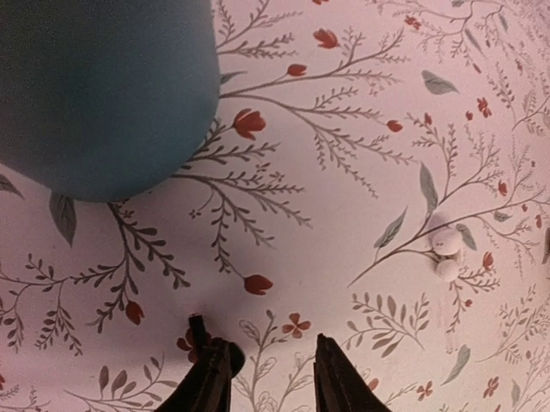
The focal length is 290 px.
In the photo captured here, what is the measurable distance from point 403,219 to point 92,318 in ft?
0.52

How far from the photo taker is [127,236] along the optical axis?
11.9 centimetres

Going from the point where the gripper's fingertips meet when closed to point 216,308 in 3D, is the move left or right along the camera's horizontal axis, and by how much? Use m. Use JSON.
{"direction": "left", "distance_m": 0.024}

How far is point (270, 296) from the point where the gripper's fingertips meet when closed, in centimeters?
3.3

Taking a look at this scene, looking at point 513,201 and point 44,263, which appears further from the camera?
point 513,201

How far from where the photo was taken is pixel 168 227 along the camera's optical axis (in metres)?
0.12

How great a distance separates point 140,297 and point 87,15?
0.11 m

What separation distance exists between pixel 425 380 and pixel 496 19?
33.2 centimetres

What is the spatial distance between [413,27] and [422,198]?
12.8 centimetres

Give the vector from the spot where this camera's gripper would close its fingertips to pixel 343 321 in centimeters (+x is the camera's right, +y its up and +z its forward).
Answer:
(3.3, -0.5, 3.4)

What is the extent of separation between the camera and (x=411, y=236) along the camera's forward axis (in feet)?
0.46

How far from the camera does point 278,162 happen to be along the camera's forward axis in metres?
0.14

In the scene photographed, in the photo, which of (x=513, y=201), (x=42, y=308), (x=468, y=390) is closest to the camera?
(x=42, y=308)

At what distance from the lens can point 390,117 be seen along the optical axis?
0.493 feet

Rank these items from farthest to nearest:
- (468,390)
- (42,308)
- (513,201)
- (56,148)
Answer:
(513,201)
(468,390)
(42,308)
(56,148)

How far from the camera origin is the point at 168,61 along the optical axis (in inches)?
2.57

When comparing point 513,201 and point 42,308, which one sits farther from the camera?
point 513,201

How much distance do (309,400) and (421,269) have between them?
8.8cm

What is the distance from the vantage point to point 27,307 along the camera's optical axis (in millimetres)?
103

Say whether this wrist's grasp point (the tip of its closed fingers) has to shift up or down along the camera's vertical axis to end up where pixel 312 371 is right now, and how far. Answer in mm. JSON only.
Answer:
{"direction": "down", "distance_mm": 28}

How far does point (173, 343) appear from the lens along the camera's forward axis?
114 mm

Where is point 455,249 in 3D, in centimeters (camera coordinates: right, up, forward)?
(9.5, -2.5, 13.0)

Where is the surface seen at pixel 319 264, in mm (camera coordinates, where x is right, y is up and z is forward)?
(21, -29, 131)

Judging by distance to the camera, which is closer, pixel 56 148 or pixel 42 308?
pixel 56 148

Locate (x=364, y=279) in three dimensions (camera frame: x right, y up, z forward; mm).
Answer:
(44, -37, 133)

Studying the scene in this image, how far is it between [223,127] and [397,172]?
9.2 centimetres

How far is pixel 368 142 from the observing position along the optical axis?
0.14m
